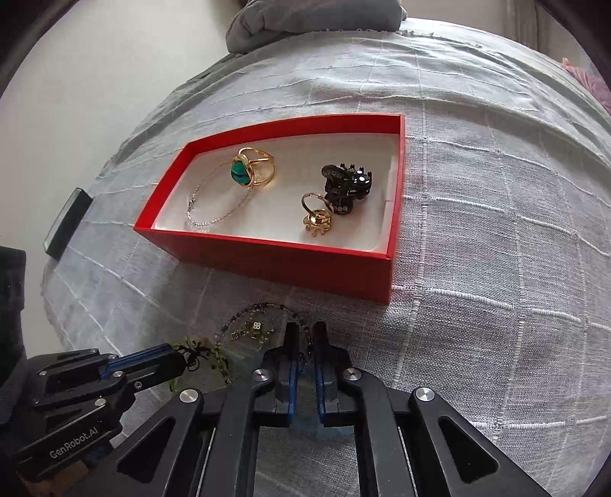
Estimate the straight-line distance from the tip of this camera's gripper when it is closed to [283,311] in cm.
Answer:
2.3

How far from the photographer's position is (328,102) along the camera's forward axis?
22.7cm

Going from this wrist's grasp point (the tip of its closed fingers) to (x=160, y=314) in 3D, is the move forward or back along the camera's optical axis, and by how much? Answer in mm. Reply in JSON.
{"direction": "forward", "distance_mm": 44}

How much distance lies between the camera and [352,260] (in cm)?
8.4

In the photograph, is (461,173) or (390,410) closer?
(390,410)

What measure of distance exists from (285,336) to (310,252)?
4.4 cm

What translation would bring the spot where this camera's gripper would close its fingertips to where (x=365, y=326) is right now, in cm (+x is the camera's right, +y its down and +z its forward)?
(3.1, -0.5, -0.6)

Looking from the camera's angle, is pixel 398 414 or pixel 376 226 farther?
pixel 376 226

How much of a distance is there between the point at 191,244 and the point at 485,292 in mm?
175

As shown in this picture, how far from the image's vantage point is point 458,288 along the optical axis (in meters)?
0.113

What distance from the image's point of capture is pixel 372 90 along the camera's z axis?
0.675 ft

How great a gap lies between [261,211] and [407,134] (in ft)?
0.495

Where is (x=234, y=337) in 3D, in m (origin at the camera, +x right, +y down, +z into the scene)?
(-0.047, 0.045, 0.145)

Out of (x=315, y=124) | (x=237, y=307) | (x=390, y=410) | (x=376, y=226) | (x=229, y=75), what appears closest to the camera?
(x=390, y=410)

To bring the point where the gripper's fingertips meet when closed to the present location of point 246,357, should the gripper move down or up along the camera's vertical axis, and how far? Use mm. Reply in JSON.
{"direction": "down", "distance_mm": 19}

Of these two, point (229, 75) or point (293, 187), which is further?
point (229, 75)

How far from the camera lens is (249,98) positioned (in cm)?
30.0

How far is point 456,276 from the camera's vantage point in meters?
0.117

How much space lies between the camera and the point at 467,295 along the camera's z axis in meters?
0.110

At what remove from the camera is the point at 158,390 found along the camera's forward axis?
145 mm

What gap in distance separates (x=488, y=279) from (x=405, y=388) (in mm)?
80

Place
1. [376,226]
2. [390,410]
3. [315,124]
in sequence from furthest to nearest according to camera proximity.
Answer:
[315,124], [376,226], [390,410]

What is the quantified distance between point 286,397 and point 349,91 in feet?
0.981

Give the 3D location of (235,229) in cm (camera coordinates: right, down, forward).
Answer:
(-4.2, -2.3, 13.3)

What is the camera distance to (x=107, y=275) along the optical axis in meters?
0.230

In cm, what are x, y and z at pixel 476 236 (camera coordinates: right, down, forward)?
(10.9, -2.1, 12.2)

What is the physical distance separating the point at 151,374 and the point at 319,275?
112mm
